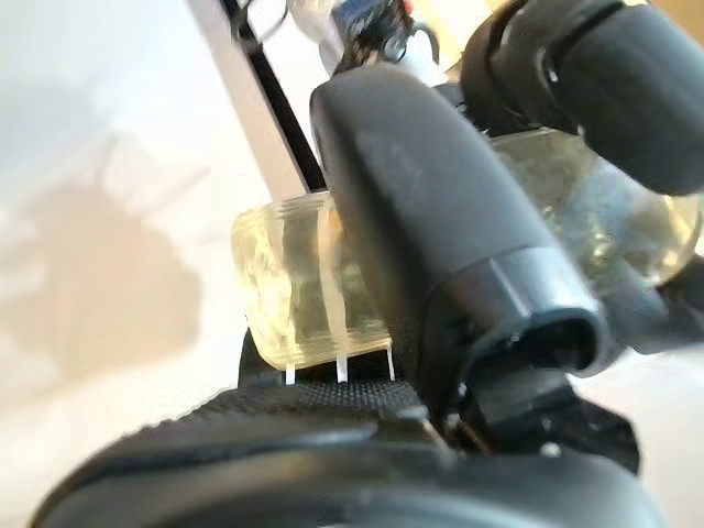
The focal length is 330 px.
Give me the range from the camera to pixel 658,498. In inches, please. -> 10.1 in
